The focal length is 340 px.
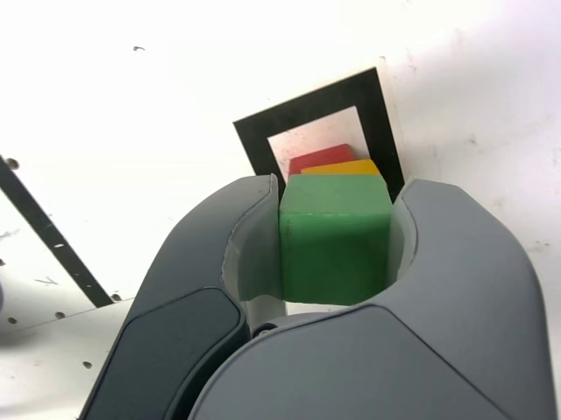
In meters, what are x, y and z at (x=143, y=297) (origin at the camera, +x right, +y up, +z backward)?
(-0.029, -0.019, -0.075)

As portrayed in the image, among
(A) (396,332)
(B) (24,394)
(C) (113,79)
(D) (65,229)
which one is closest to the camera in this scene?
(A) (396,332)

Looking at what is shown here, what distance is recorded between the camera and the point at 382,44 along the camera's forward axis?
20.2 centimetres

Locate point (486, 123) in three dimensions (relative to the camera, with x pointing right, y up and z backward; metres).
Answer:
(0.135, 0.056, -0.219)

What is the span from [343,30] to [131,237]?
0.215 meters

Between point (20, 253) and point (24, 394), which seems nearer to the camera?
point (20, 253)

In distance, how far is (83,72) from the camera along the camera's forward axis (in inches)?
8.64

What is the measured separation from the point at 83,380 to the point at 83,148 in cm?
26.1

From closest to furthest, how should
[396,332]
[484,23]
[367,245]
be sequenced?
[396,332] → [367,245] → [484,23]

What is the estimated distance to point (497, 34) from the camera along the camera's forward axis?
19.7 centimetres

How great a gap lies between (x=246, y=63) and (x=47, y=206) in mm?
191

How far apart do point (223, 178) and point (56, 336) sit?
245mm

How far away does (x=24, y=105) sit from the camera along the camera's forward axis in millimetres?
232

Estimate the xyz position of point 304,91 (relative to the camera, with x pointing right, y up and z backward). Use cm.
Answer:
(1.7, 7.6, -21.7)

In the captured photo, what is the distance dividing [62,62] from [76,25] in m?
0.026

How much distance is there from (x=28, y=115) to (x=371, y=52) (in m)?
0.233

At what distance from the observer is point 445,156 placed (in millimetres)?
230

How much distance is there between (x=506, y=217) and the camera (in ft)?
0.808

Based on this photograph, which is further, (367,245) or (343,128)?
(343,128)

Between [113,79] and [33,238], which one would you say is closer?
[113,79]

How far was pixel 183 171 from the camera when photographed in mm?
246

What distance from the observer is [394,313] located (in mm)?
61

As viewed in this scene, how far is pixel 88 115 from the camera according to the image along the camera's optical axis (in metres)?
0.232
